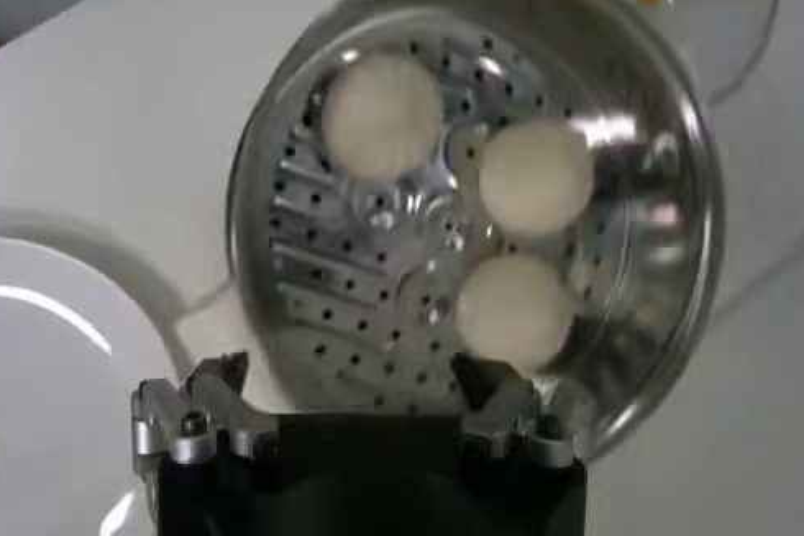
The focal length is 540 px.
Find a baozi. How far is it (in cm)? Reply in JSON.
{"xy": [511, 308], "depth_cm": 34.7}
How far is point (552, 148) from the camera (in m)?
0.335
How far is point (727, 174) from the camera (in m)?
0.596
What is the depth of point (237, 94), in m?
0.475
